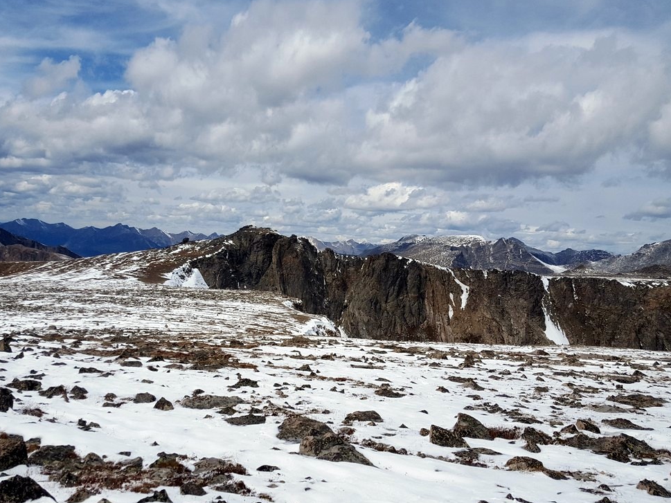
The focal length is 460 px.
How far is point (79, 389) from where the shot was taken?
14.9 m

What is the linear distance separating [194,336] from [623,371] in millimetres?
27370

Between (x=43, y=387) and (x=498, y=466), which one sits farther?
(x=43, y=387)

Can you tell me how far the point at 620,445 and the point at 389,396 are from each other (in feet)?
25.1

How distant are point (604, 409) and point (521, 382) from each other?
522cm

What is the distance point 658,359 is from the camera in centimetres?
3564

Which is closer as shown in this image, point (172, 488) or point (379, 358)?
point (172, 488)

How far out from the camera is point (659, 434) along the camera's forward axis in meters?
14.6

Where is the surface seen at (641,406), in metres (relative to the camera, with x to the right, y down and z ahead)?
(11.88, 6.09, 18.45)

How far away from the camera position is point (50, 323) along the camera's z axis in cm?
3265

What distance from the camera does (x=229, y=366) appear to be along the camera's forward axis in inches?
844

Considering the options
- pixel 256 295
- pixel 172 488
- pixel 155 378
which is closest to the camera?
pixel 172 488

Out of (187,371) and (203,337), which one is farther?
(203,337)

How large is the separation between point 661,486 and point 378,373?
13457 mm

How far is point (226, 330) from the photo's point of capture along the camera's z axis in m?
37.3

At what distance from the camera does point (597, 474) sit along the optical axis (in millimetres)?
11180

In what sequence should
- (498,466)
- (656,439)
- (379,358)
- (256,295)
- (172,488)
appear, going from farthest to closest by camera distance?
(256,295), (379,358), (656,439), (498,466), (172,488)

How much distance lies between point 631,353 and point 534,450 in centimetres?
3373

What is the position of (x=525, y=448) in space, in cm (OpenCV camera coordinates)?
(521, 547, 1284)

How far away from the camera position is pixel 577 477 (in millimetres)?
11011

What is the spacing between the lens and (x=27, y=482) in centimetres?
729

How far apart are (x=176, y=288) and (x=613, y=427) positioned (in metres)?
69.4

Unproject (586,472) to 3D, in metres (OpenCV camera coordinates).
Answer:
(6.04, 5.37, 11.30)
